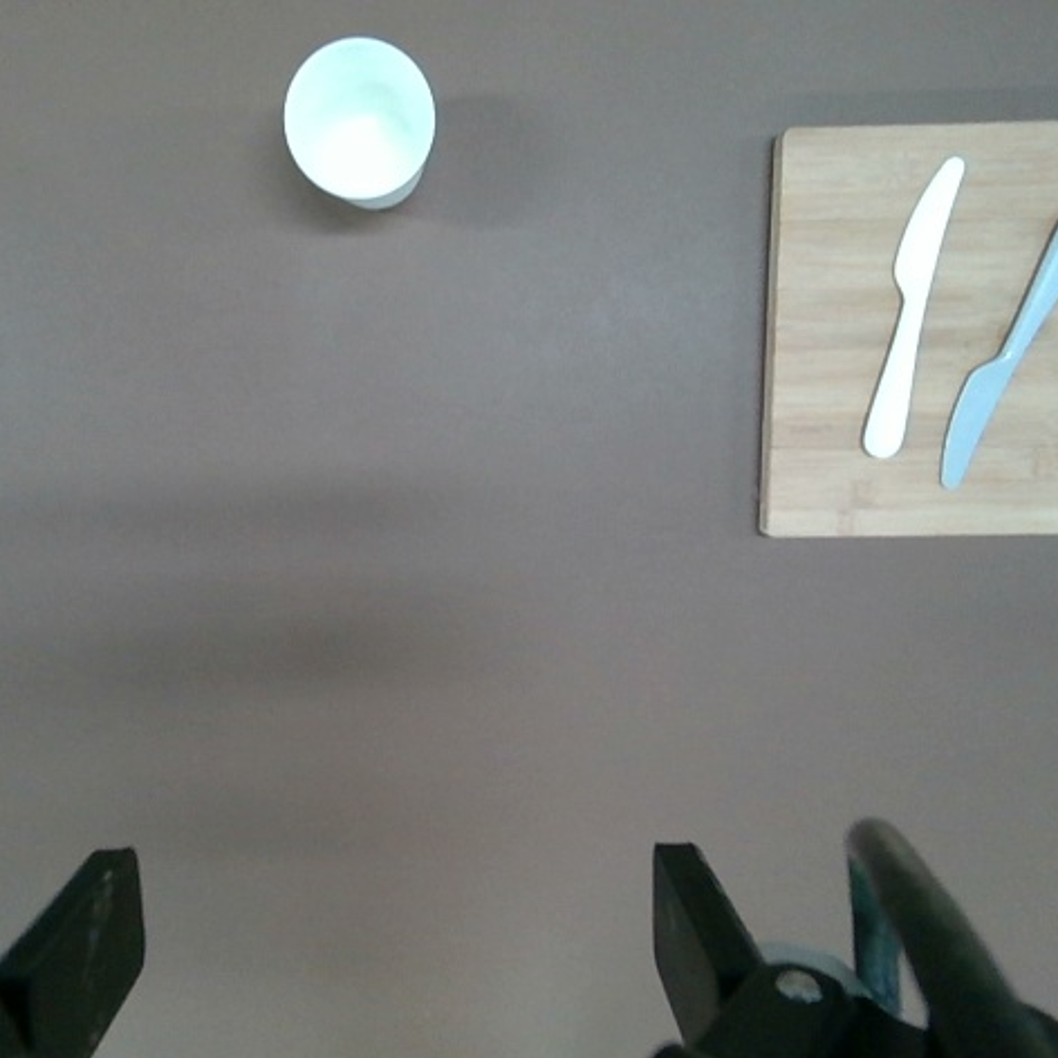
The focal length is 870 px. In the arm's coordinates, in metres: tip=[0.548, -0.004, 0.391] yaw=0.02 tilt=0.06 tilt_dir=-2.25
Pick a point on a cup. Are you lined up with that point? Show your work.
Cup: at (362, 99)
Going straight down, the gripper lands at: (455, 534)
Gap right in the image ≈ -0.049 m
Gap up in the image ≈ 0.250 m
Image right, in the arm's axes = (cos(yaw), sin(yaw)) = (cos(0.02), sin(0.02)) = (1.000, 0.020)
Image up, in the arm's axes = (-sin(yaw), cos(yaw)) = (-0.020, 1.000)
Move = gap right × image right + gap up × image up = -0.049 × (1.000, 0.020) + 0.250 × (-0.020, 1.000) = (-0.054, 0.249) m
Target = tip + move = (0.548, -0.004) + (-0.054, 0.249) = (0.494, 0.245) m
Length of the move = √((-0.054)² + 0.249²) = 0.255 m
Lined up (within 0.02 m)? 0.255 ≥ 0.02, so no
